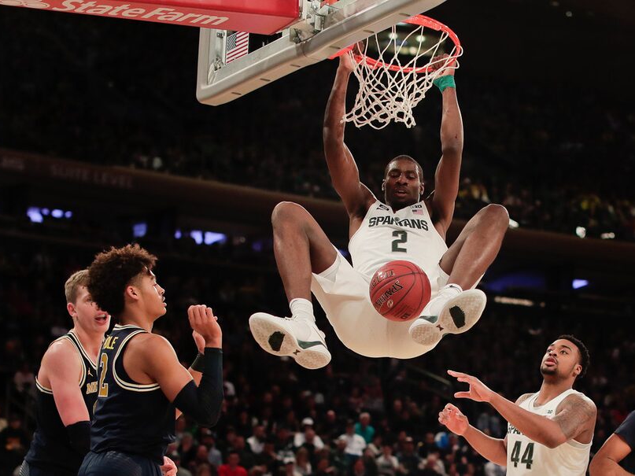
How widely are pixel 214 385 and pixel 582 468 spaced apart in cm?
289

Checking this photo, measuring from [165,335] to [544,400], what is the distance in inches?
396

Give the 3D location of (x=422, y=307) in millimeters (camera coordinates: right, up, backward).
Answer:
(578, -383, -5172)

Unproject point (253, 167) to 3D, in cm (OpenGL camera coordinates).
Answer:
(-129, 142, -1891)

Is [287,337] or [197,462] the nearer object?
[287,337]

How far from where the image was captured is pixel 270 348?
4840 mm

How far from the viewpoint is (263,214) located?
19.6 m

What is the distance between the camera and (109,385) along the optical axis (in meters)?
3.99

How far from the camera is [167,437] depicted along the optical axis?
4.00 metres

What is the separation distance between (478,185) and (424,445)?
27.1ft

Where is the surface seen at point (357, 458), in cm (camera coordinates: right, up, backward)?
(53, -293, -1243)

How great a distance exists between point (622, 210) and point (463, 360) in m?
6.39

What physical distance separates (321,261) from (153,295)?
151 cm

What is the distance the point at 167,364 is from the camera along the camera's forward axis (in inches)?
153

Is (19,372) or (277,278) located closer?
(19,372)

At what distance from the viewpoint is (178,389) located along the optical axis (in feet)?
12.8

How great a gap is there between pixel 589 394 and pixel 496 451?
12.0 meters

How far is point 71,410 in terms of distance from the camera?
450 centimetres

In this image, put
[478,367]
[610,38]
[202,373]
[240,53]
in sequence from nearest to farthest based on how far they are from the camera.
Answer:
1. [202,373]
2. [240,53]
3. [478,367]
4. [610,38]

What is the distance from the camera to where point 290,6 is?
463 cm

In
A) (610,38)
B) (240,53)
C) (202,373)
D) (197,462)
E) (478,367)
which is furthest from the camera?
(610,38)

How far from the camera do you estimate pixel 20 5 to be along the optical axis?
4511 mm

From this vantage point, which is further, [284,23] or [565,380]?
[565,380]
